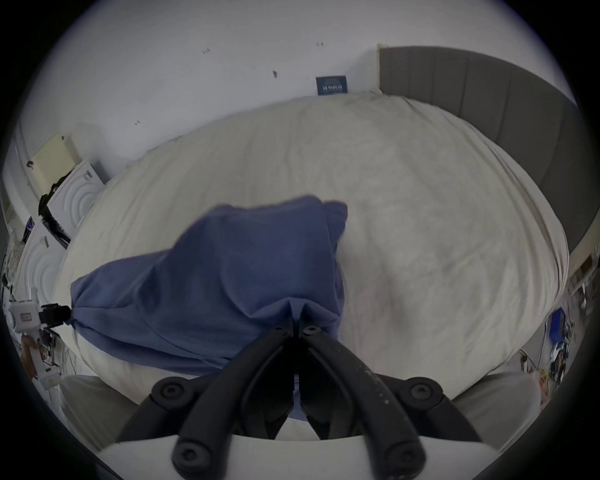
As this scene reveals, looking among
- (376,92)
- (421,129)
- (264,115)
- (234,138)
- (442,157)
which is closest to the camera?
(442,157)

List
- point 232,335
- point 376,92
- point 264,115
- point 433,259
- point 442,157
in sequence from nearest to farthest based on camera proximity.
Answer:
point 232,335
point 433,259
point 442,157
point 264,115
point 376,92

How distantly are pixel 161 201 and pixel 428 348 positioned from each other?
1.586 ft

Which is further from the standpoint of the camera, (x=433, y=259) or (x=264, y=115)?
(x=264, y=115)

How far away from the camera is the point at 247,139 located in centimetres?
39.6

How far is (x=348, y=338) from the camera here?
0.125 meters

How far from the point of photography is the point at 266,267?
0.146 meters

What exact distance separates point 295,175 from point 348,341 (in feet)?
0.752

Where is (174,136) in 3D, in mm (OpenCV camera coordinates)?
(-827, -689, 841)

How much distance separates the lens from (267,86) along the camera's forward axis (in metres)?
0.738

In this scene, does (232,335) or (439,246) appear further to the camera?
(439,246)

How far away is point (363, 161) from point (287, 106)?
1.971 ft

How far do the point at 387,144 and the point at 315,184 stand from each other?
0.183m

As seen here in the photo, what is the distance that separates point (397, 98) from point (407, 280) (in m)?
0.797

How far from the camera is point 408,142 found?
0.276m

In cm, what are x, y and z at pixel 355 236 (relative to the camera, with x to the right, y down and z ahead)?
(5.8, -0.4, 18.0)

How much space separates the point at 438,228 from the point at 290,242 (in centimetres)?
17.0

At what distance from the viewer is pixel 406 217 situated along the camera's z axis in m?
0.181

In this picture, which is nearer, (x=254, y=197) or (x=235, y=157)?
(x=254, y=197)

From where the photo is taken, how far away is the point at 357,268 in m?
0.159

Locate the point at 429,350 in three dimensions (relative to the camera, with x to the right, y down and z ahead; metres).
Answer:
(0.108, 0.091, 0.103)

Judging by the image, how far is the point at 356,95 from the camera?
0.639 metres

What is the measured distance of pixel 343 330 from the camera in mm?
130
